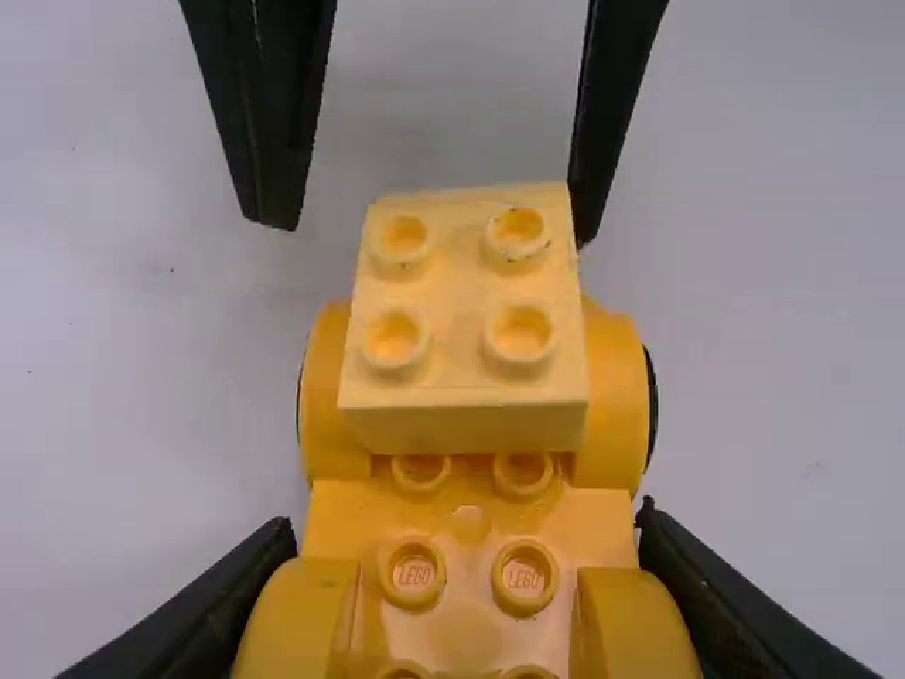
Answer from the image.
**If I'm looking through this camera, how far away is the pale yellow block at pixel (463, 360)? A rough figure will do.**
7 centimetres

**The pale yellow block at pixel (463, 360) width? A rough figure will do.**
3 centimetres

